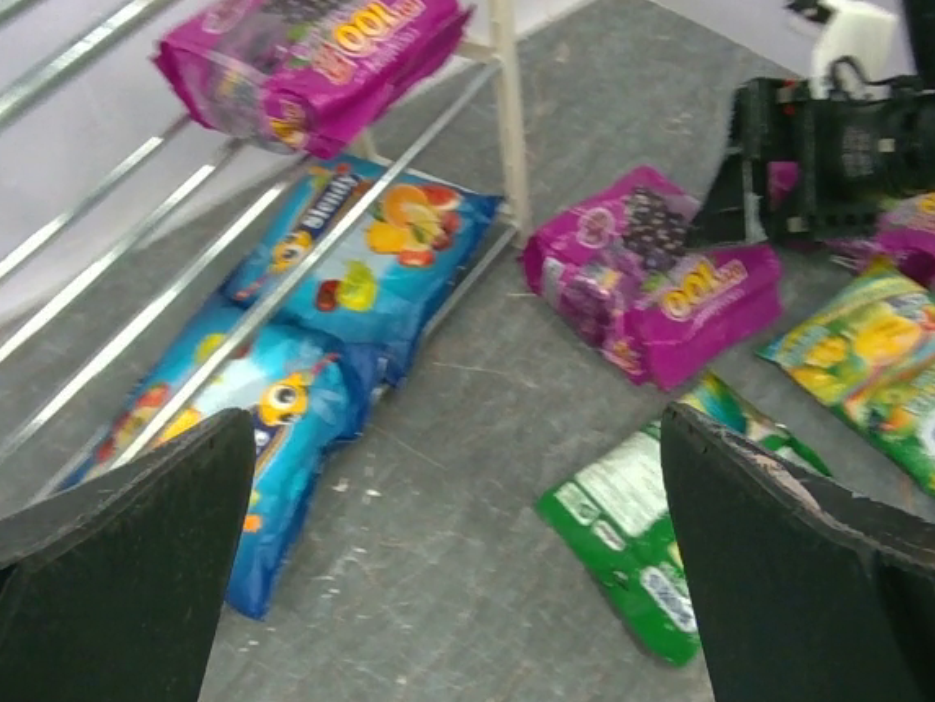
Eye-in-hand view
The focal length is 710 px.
For the green candy bag @ (x=607, y=508) versus the magenta bag @ (x=661, y=304) in the camera frame, the vertical direction is down.
To bring the magenta bag @ (x=661, y=304) to the horizontal middle of the image, push it to the left.
The gripper is, relative to the green candy bag @ (x=607, y=508) in this image, on the left.
